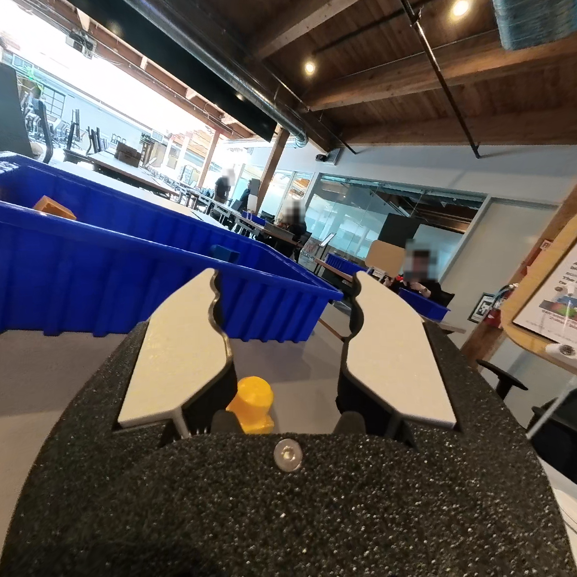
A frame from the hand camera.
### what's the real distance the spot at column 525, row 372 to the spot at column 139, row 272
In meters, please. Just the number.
3.93

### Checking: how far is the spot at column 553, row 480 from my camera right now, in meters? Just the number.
0.32

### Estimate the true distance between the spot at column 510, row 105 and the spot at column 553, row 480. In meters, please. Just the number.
4.48

